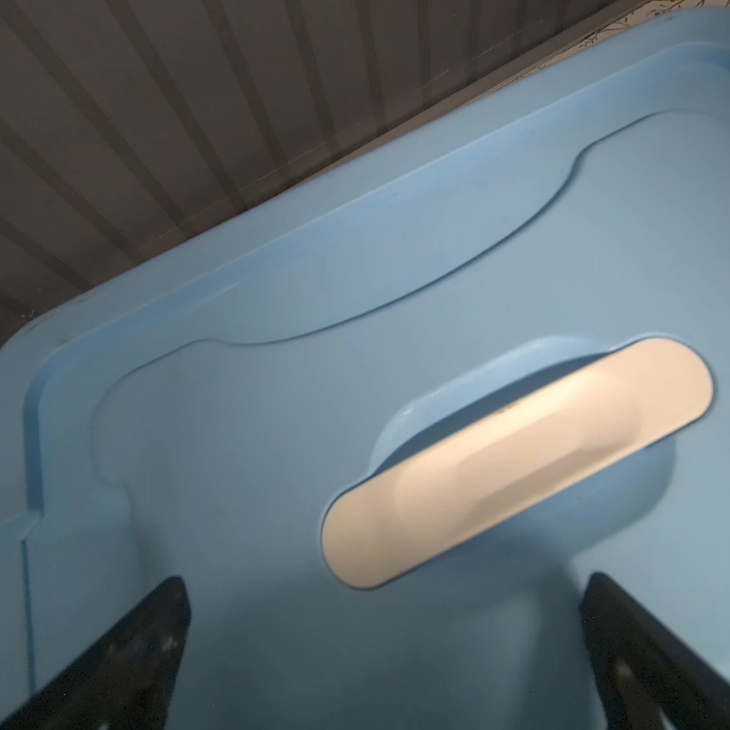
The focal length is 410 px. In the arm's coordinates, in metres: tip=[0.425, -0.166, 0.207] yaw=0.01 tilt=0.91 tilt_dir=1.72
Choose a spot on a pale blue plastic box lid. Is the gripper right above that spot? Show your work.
Pale blue plastic box lid: pixel (660, 191)
Where the gripper would land: (389, 598)
Offset right in the picture ≈ 0.094 m
Offset up in the picture ≈ 0.113 m
Picture right, in the arm's axes = (cos(yaw), sin(yaw)) = (cos(0.01), sin(0.01)) = (1.000, 0.010)
Picture up, in the arm's axes = (-sin(yaw), cos(yaw)) = (-0.010, 1.000)
Move = offset right × picture right + offset up × picture up = 0.094 × (1.000, 0.010) + 0.113 × (-0.010, 1.000) = (0.093, 0.114) m
New position = tip + move = (0.425, -0.166) + (0.093, 0.114) = (0.518, -0.052) m
Distance to move = √(0.093² + 0.114²) = 0.147 m
Lined up (within 0.02 m)? 0.147 ≥ 0.02, so no
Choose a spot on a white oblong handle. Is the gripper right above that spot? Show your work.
White oblong handle: pixel (604, 412)
Where the gripper would land: (389, 598)
Offset right in the picture ≈ 0.061 m
Offset up in the picture ≈ 0.043 m
Picture right, in the arm's axes = (cos(yaw), sin(yaw)) = (cos(0.01), sin(0.01)) = (1.000, 0.010)
Picture up, in the arm's axes = (-sin(yaw), cos(yaw)) = (-0.010, 1.000)
Move = offset right × picture right + offset up × picture up = 0.061 × (1.000, 0.010) + 0.043 × (-0.010, 1.000) = (0.061, 0.044) m
New position = tip + move = (0.425, -0.166) + (0.061, 0.044) = (0.486, -0.122) m
Distance to move = √(0.061² + 0.044²) = 0.075 m
Lined up (within 0.02 m)? 0.075 ≥ 0.02, so no
